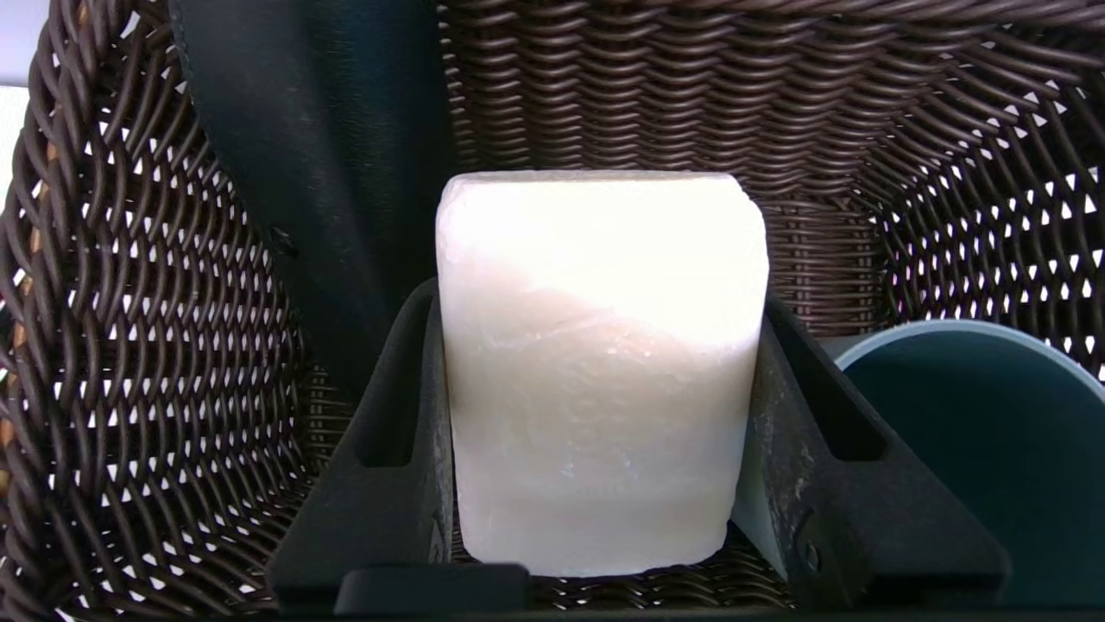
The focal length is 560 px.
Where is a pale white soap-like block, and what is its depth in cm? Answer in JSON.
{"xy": [604, 262], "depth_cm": 10.2}
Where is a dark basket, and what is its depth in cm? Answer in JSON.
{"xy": [899, 115], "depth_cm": 18.3}
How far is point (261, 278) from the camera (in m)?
0.204
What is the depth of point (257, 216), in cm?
14.1
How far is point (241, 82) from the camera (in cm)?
11.2
